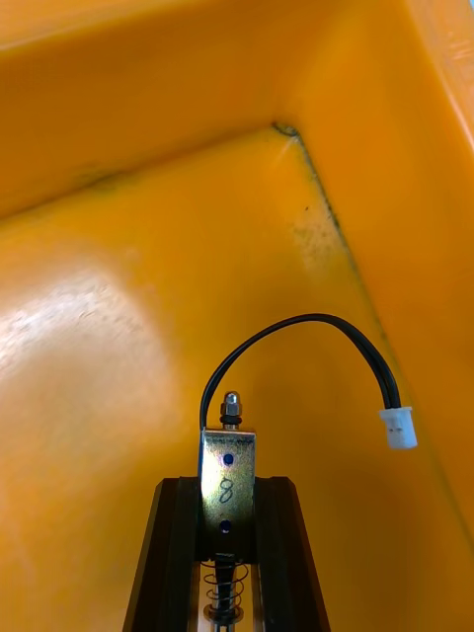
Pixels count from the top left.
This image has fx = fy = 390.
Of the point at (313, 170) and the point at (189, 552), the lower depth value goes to the point at (189, 552).
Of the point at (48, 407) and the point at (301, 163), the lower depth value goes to the point at (48, 407).
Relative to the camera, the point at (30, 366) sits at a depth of 138 millimetres.
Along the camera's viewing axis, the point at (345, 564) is 147 millimetres out.
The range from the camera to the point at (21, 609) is 130 millimetres.
